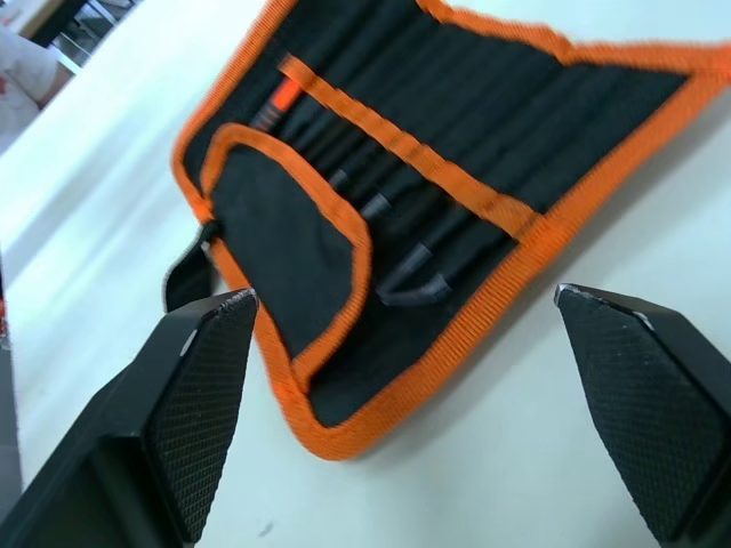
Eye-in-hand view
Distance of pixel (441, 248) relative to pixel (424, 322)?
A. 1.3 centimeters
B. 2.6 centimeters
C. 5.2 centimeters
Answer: B
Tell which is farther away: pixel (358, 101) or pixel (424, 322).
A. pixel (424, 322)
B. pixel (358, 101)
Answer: B
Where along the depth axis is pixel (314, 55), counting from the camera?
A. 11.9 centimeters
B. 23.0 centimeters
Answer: B
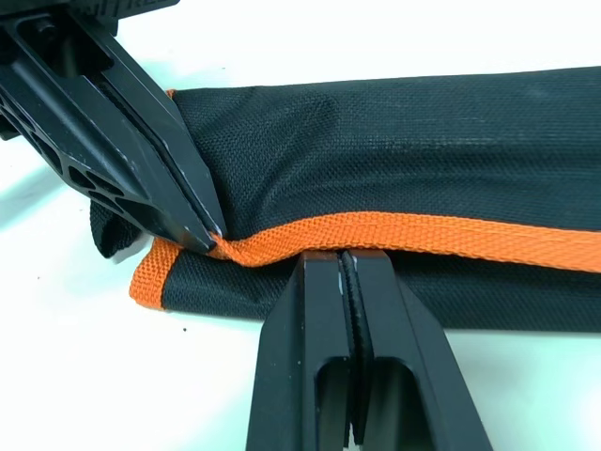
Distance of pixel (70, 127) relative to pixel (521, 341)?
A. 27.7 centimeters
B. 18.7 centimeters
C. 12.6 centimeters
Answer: C
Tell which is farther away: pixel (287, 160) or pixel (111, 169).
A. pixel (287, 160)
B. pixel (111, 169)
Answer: A
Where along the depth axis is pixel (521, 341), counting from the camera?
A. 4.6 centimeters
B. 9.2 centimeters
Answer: B
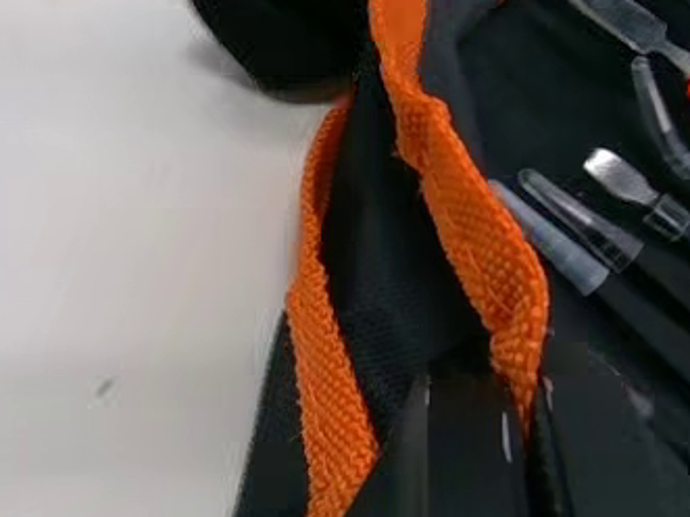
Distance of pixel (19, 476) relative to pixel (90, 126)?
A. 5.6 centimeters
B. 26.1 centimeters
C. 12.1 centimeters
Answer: A
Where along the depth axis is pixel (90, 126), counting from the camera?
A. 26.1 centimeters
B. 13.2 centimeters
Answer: B
